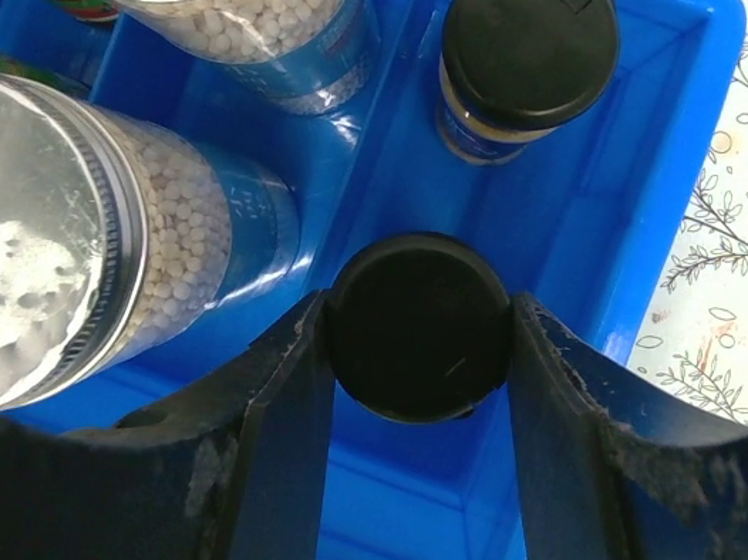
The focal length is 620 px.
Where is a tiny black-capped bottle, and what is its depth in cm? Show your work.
Pixel: (420, 320)
Edges: (418, 233), (418, 422)
Span in pixels = 422 − 233 = 189 px
Real span ≈ 4.0 cm
Depth = focal length × real span / span in pixels = 620 × 4.0 / 189 = 13.1 cm
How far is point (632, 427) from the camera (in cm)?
6.6
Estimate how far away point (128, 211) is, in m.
0.10
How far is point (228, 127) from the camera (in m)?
0.25
